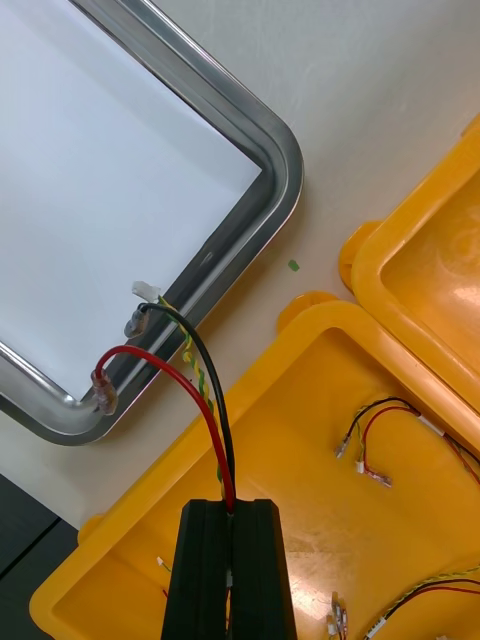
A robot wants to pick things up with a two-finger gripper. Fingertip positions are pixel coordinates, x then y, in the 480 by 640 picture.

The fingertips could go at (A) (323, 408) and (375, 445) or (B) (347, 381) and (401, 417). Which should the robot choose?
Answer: A

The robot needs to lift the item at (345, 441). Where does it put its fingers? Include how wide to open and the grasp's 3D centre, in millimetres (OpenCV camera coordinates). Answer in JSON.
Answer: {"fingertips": [[332, 418], [365, 436]], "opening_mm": 29, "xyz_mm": [86, 79, 289]}

